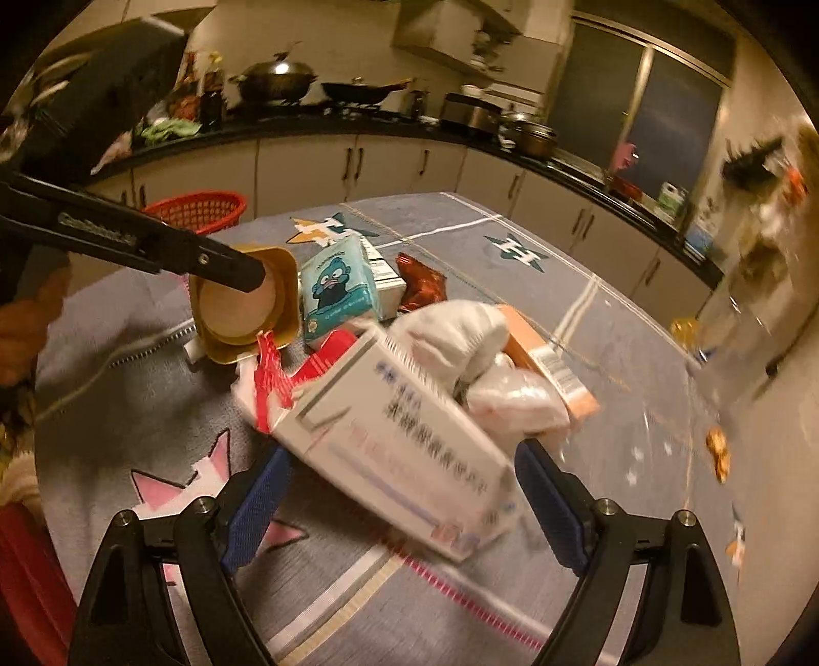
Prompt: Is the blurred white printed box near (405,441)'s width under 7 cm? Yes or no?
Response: yes

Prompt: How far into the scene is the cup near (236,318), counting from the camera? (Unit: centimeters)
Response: 16.5 cm

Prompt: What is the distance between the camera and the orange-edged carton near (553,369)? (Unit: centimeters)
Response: 18.6 cm

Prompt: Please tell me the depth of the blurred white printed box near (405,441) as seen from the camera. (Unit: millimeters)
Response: 111 mm

